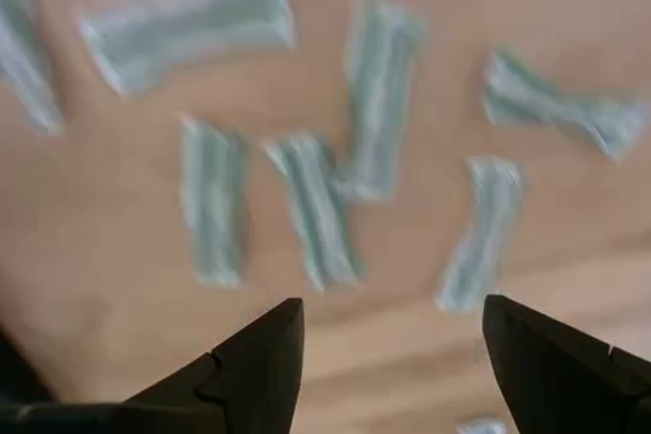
Which way is the green-and-white strip located at (298, 154), left or right of the gripper jaws? From what I can see, left.
In the eye-in-hand camera, how far vertically is the green-and-white strip located at (298, 154) from the gripper's approach line? Move 0.023 metres up.
